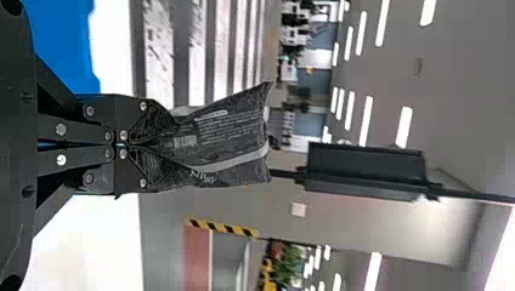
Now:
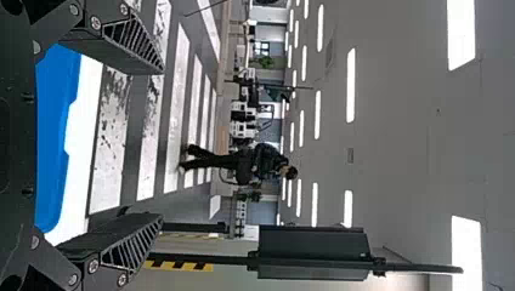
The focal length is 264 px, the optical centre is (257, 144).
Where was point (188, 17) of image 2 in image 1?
out of view
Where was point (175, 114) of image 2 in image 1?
[221, 19]
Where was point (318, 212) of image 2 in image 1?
[370, 127]
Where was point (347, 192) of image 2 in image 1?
[406, 108]
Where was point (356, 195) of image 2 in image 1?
[416, 112]
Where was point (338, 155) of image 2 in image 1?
[402, 66]
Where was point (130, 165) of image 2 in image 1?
[181, 77]
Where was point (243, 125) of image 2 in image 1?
[294, 30]
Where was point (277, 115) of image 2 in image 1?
[333, 18]
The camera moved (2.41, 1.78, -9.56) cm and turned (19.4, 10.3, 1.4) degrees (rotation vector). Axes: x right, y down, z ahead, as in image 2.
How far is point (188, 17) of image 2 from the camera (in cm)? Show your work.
In image 1: out of view, so can't triangulate
Depth: about 387.5 cm
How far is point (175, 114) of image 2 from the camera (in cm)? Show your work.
In image 1: (221, 19)
Lens distortion: small
Corrected for the turn = (221, 19) rotated by (-19.4, -10.3, -1.4) degrees = (174, 115)
Disparity in x = 174 - 175 = -1 px, too small to triangulate
Depth: about 356.3 cm
